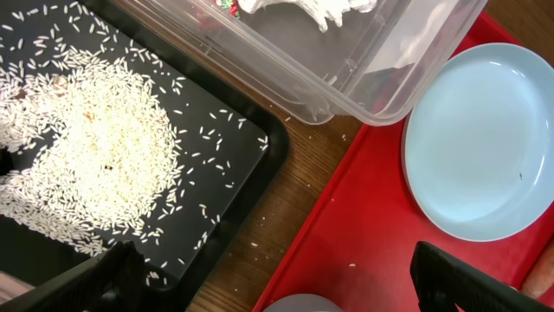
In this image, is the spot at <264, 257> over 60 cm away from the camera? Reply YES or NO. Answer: NO
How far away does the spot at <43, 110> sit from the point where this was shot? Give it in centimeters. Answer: ~21.1 cm
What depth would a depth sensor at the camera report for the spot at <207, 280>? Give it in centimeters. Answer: ~23.6 cm
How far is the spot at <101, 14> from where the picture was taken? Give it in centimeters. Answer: ~21.1 cm
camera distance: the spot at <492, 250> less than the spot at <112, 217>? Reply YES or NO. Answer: NO
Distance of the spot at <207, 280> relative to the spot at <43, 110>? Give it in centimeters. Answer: ~18.4 cm
